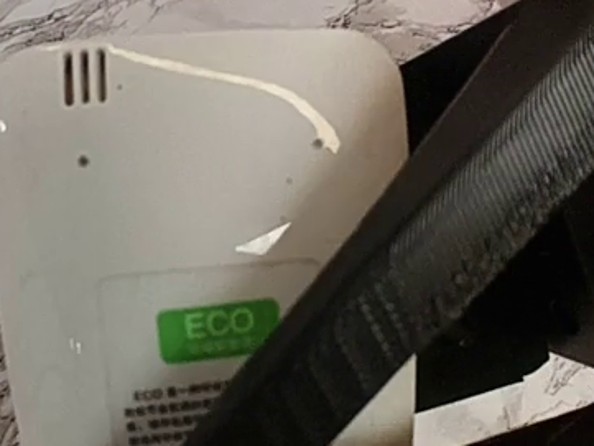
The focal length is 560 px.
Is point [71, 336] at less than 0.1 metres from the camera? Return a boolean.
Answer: True
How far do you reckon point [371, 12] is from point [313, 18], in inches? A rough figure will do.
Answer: 2
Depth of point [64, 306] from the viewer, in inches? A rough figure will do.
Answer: 2
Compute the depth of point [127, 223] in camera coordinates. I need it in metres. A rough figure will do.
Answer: 0.06
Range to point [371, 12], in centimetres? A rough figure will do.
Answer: 38
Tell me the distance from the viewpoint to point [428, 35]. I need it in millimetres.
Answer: 377
